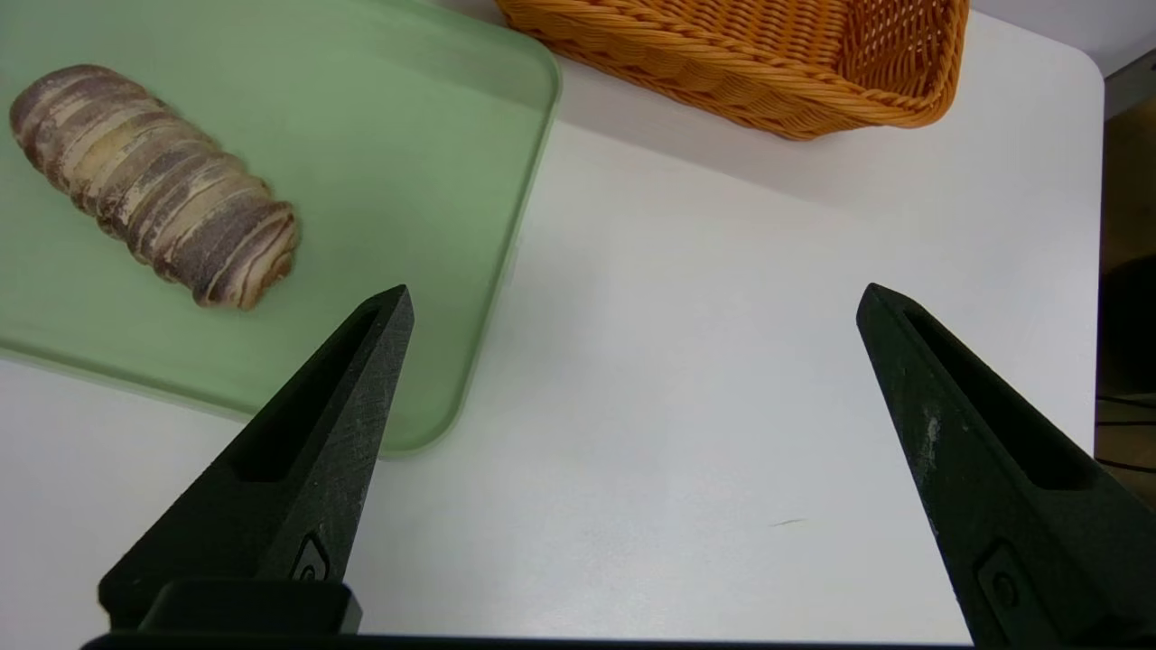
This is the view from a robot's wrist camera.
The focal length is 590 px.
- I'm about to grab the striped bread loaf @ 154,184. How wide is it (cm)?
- approximately 6.8 centimetres
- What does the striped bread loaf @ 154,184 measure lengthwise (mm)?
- approximately 149 millimetres
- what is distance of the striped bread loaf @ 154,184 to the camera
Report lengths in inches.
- approximately 11.1 inches
